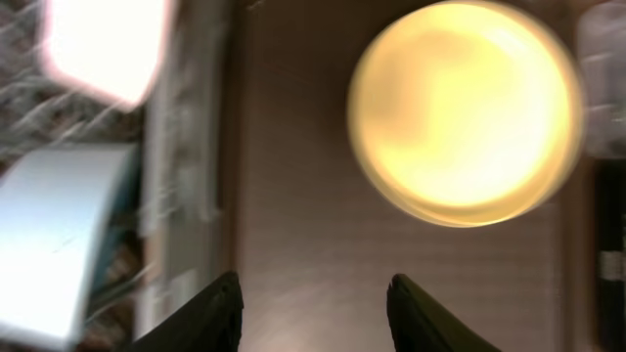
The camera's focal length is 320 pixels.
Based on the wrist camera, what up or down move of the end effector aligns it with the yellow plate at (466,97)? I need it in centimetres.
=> Up 1.3 cm
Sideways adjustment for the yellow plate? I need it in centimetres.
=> Right 13.0 cm
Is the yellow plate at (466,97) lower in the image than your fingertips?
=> No
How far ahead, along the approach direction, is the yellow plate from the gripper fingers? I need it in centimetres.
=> 20.5 cm
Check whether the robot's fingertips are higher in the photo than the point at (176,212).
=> No
